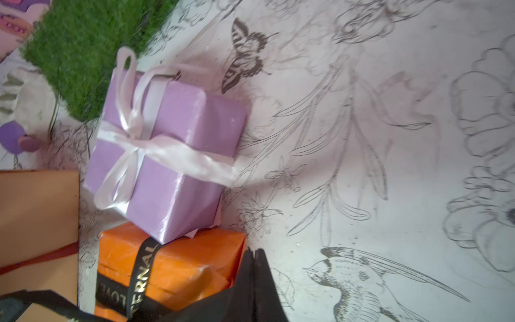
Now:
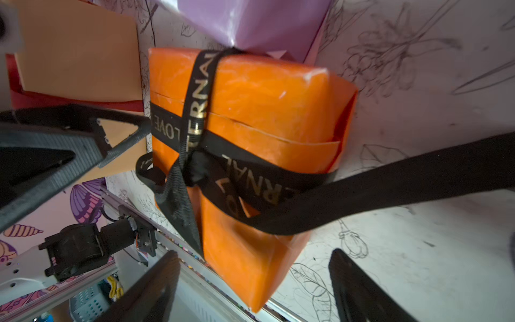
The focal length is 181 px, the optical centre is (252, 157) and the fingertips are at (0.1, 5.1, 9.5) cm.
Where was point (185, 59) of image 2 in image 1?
[131, 247]
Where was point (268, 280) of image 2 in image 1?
out of view
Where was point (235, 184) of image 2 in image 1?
out of view
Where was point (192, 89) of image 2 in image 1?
[137, 272]
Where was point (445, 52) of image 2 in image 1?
[278, 215]
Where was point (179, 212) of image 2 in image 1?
out of view
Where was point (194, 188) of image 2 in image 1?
out of view
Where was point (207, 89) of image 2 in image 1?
[147, 274]
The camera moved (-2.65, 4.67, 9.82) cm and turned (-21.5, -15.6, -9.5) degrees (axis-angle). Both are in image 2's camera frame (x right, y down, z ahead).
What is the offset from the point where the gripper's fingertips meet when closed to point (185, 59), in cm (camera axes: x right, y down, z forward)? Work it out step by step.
In image 1: (131, 247)
Lens distortion: small, but non-square pixels can throw off triangulation
Estimated depth ≈ 10.8 cm
Right of the camera ≈ -4.0 cm
Down from the camera ≈ -5.5 cm
From the fingertips = (right, down, depth) − fingertips = (-4.0, -5.5, 10.8) − (0.1, 5.1, 9.5) = (-4.1, -10.6, 1.3) cm
Between the fingers? no
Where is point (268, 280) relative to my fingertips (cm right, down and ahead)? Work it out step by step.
In image 1: out of view, so can't triangulate
Estimated depth ≈ 10.3 cm
Right of the camera ≈ 0.9 cm
Down from the camera ≈ 6.5 cm
From the fingertips = (right, down, depth) − fingertips = (0.9, 6.5, 10.3) − (0.1, 5.1, 9.5) = (0.8, 1.4, 0.8) cm
Between the fingers? maybe
